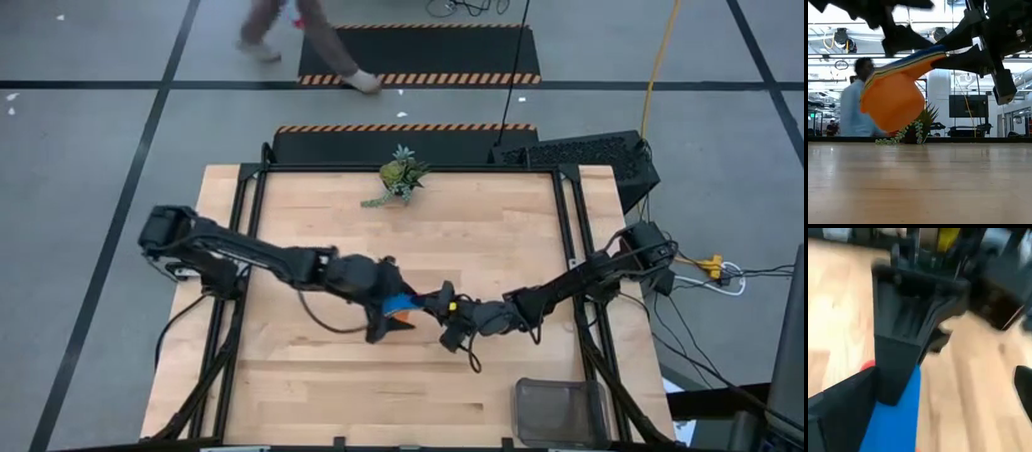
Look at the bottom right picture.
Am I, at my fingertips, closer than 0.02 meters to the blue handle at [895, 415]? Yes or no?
no

